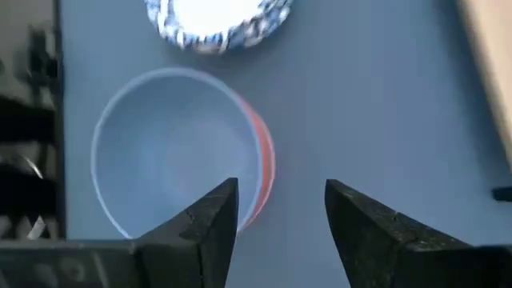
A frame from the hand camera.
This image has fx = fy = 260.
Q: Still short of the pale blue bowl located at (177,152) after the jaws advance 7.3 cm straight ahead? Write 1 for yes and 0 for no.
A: 1
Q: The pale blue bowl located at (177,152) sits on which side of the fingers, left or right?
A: left
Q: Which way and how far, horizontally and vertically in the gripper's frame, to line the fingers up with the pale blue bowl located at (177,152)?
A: 10.1 cm left, 5.7 cm down
